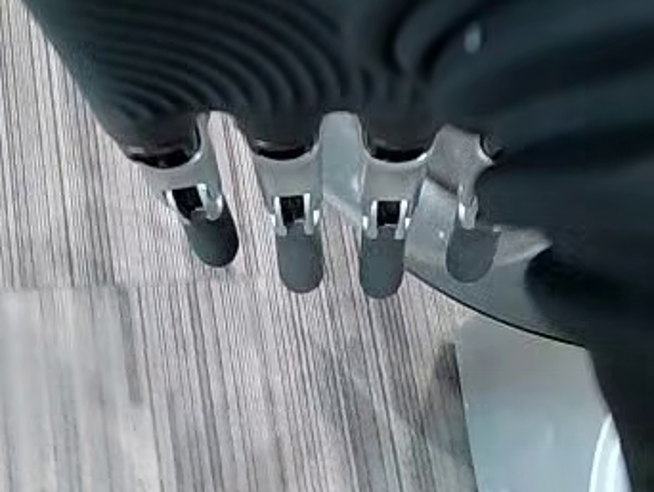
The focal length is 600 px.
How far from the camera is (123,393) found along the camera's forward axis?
54.5 centimetres

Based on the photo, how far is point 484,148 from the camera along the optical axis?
0.07m

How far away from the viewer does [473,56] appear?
6.6 cm

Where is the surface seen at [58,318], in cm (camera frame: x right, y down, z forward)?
(-24.5, 6.8, 55.6)

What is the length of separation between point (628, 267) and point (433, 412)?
54.7cm

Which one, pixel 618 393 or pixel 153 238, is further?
pixel 153 238

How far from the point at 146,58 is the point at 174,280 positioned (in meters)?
0.51

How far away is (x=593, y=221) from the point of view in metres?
0.06

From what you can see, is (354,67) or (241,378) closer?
(354,67)

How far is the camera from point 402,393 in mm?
578

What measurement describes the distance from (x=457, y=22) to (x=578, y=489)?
425mm

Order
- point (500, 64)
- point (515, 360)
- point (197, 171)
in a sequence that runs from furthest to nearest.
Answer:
point (515, 360)
point (197, 171)
point (500, 64)

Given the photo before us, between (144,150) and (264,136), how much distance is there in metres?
0.03

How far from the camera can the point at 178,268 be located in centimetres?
58.7

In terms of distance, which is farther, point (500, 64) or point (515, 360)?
point (515, 360)

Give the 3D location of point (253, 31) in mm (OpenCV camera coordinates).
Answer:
(-9, -25, 79)

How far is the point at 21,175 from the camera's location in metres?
0.59

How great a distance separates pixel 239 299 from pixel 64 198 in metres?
0.18

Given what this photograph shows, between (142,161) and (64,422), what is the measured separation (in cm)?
48.1

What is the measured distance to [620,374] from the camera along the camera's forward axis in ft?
0.21

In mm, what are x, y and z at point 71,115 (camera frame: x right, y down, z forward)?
(-241, -119, 612)

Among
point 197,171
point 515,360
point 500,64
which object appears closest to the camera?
point 500,64

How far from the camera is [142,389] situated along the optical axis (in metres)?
0.55
